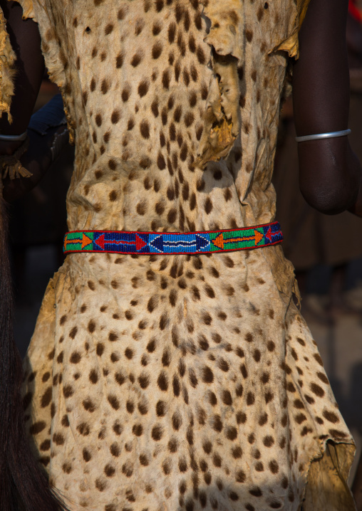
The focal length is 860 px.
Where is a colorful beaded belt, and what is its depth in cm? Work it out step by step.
Position in the image: (172, 241)
Edges: (63, 245), (281, 237)
Apparent size = √((281 − 63)² + (245 − 237)²) = 218 px
Actual size ≈ 30.9 cm
Distance = focal length × actual size ÷ apparent size = 860 × 30.9 ÷ 218 = 121.9 cm
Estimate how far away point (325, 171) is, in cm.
124.0
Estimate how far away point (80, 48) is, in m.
1.203
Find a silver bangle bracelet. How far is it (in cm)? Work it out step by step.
Position in the image: (323, 135)
Edges: (296, 139), (350, 132)
Apparent size = √((350 − 296)² + (139 − 132)²) = 54 px
Actual size ≈ 7.8 cm
Distance = focal length × actual size ÷ apparent size = 860 × 7.8 ÷ 54 = 124.2 cm
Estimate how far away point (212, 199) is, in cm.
122.1
